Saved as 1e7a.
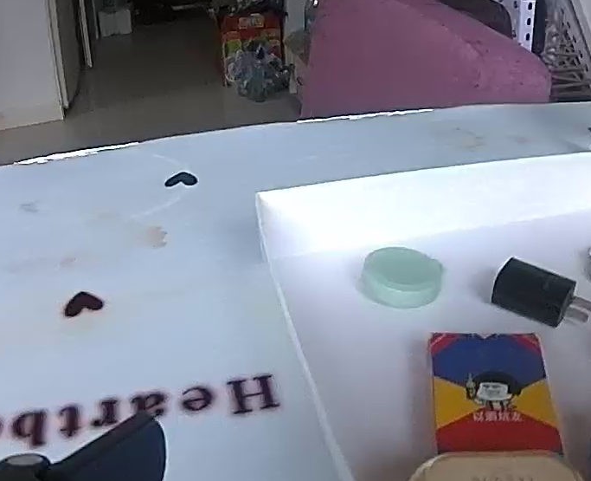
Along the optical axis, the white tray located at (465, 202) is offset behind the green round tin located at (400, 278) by 5.9 cm.
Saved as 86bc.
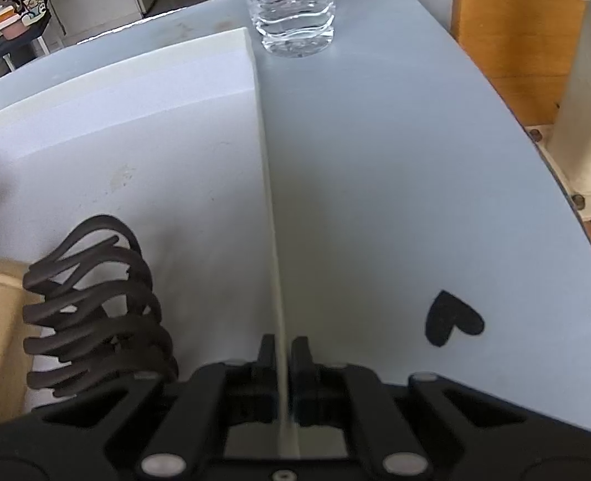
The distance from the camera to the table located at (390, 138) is 22.8 cm.
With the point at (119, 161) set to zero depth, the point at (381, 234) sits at -6.0 cm.
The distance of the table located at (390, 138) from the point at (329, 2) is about 13.2 cm.
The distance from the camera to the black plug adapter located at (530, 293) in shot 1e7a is 34.5 cm.
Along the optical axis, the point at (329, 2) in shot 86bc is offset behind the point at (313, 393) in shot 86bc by 18.4 cm.
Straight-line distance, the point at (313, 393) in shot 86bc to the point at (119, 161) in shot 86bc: 21.9 cm.
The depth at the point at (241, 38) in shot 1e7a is 274.2 cm.
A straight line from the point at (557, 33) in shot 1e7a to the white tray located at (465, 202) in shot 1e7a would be 54.5 cm long.
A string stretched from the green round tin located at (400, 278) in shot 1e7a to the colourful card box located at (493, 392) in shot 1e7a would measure 10.5 cm.
